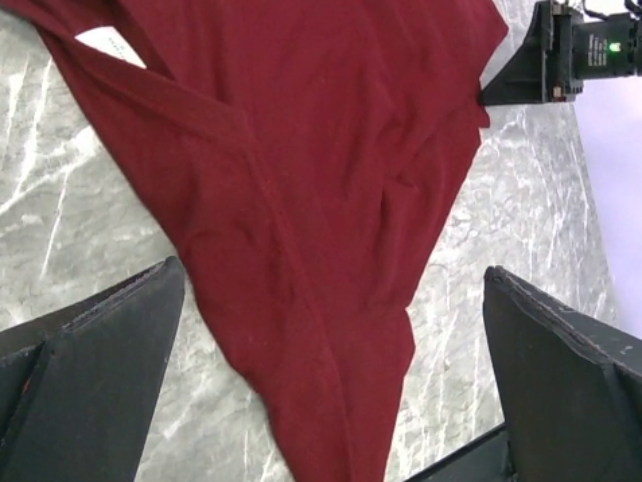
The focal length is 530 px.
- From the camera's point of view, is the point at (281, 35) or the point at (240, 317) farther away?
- The point at (281, 35).
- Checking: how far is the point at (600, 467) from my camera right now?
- 7.7 centimeters.
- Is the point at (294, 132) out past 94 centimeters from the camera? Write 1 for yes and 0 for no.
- 0
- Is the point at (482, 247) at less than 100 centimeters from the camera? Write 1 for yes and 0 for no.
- 1
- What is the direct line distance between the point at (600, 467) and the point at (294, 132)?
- 33.6 centimeters.
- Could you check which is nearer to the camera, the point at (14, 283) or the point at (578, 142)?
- The point at (14, 283).
